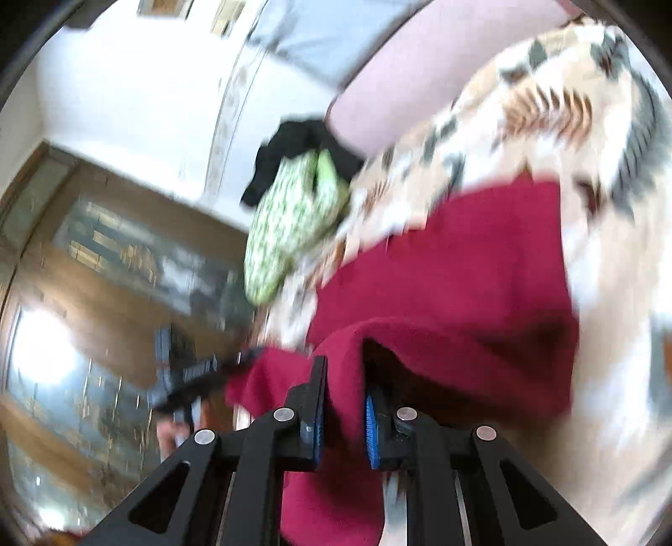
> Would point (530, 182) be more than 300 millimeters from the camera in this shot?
No
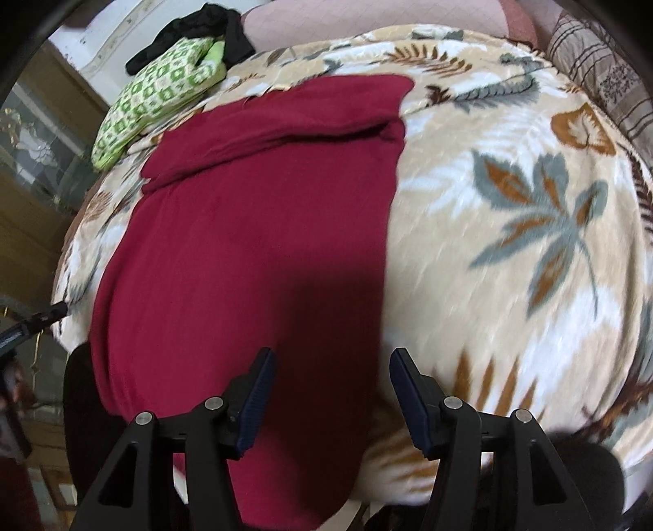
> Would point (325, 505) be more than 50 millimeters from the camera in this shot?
Yes
